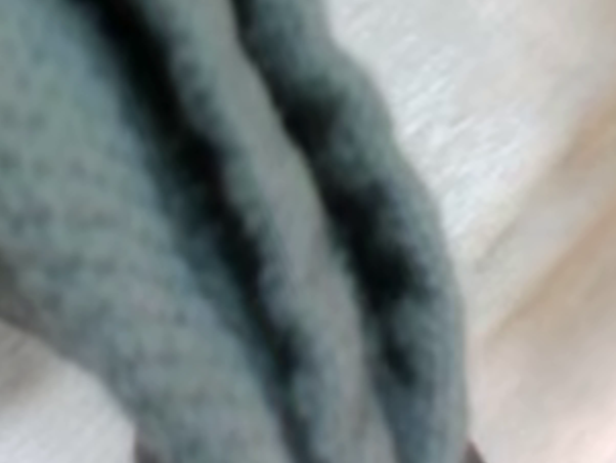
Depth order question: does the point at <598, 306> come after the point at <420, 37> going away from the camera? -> Yep
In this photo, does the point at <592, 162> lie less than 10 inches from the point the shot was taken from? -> Nope
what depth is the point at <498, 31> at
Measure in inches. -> About 16.5 inches
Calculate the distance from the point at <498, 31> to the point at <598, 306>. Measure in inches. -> About 4.5 inches
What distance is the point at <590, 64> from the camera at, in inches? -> About 18.6 inches
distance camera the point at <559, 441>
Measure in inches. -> About 17.4 inches
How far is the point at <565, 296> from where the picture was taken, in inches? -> About 17.6 inches
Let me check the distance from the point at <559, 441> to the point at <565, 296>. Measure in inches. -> About 2.0 inches
